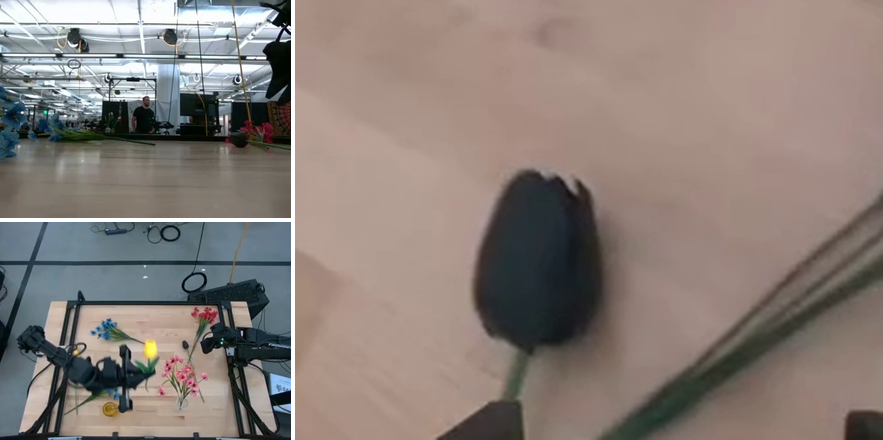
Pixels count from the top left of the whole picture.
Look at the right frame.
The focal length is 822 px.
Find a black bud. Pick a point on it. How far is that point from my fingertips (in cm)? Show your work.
Where the fingertips would meet: at (690, 433), depth ≈ 10.9 cm
Black bud: at (537, 253), depth ≈ 20.7 cm
Forward = object depth - fingertip depth = 20.7 - 10.9 = 9.8 cm
Right of the fingertips ≈ -2.9 cm
Down from the fingertips ≈ -2.9 cm
Distance = √(forward² + right² + down²) = √(9.8² + (-2.9)² + (-2.9)²) = 10.6 cm
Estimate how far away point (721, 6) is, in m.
0.239
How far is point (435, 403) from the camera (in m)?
0.239
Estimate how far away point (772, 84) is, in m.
0.230
